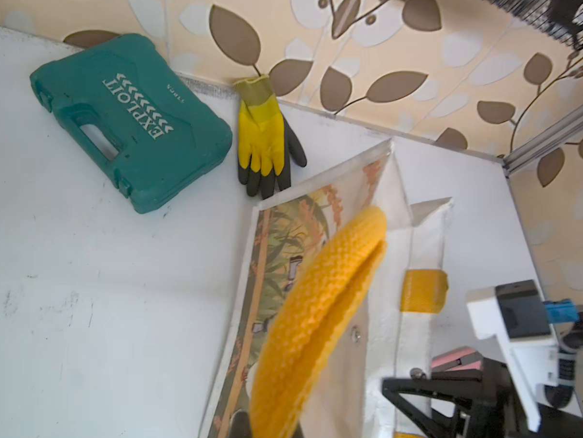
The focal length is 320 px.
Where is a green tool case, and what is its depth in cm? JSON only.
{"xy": [114, 86], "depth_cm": 48.0}
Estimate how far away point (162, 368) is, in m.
0.41
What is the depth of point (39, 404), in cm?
36.3
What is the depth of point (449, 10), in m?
0.53
